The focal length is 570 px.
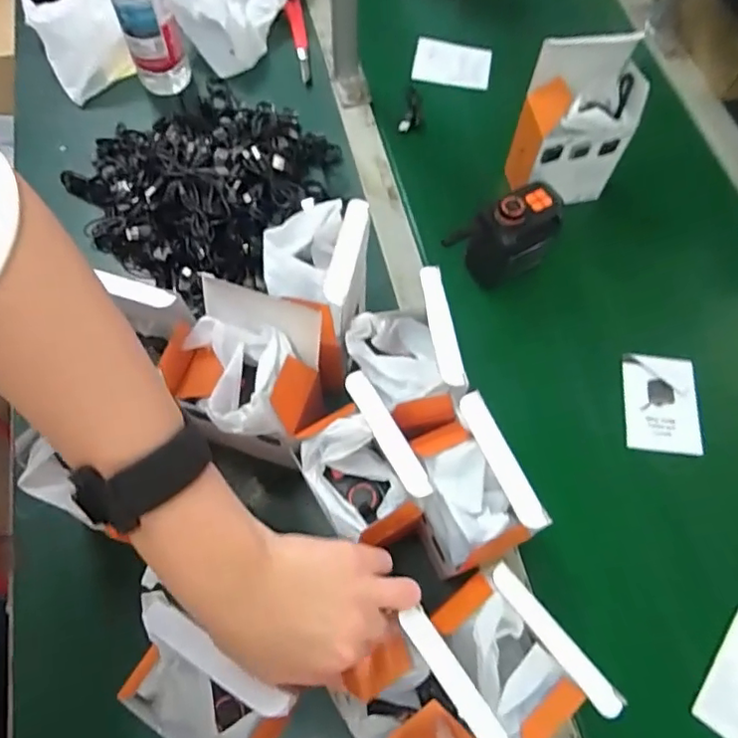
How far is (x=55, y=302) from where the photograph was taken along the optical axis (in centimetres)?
22.2

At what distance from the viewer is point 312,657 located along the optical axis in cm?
29.0

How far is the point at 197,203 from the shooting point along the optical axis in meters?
0.581

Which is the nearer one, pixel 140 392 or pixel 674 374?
pixel 140 392

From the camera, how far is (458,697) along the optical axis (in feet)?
1.046

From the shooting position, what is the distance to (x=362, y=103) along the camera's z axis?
73.5 centimetres

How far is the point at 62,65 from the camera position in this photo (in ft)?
2.379

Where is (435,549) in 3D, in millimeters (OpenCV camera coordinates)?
(50, 137, 436)

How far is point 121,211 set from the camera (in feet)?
2.072

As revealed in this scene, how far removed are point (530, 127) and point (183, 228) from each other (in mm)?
386

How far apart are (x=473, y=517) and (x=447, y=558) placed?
53mm

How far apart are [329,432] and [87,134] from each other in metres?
0.550

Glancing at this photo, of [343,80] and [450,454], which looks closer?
[450,454]

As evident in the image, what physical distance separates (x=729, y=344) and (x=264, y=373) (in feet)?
1.907

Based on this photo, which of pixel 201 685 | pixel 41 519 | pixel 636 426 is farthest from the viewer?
pixel 636 426

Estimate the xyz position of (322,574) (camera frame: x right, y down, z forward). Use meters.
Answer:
(-0.024, 0.105, 0.294)

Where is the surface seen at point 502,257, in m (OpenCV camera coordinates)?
(0.133, -0.111, 0.571)

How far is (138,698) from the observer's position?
0.373 metres

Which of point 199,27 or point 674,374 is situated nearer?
point 674,374

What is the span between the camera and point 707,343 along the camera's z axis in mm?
708

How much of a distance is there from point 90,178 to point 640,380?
25.69 inches

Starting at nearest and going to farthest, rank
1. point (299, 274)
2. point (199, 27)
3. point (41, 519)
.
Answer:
point (299, 274) → point (41, 519) → point (199, 27)

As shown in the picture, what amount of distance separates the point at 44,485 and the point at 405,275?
0.395 m
